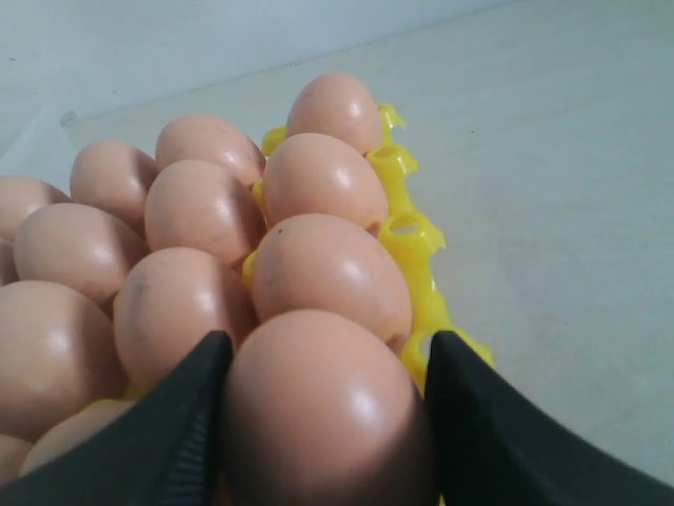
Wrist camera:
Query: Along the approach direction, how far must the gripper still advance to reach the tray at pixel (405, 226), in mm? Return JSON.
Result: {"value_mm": 47}
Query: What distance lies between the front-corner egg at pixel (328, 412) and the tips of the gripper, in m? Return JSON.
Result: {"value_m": 0.033}
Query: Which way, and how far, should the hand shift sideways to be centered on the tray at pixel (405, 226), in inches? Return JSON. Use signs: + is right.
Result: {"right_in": 0.9}
